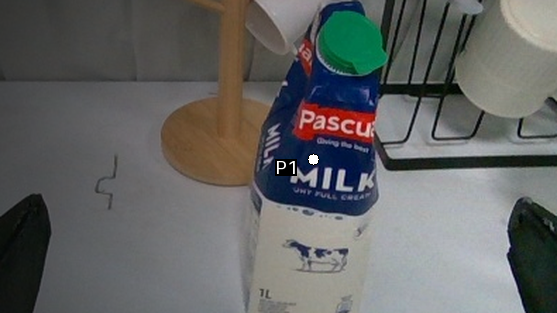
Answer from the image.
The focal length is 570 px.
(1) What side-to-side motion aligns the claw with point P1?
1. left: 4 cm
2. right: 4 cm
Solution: 2
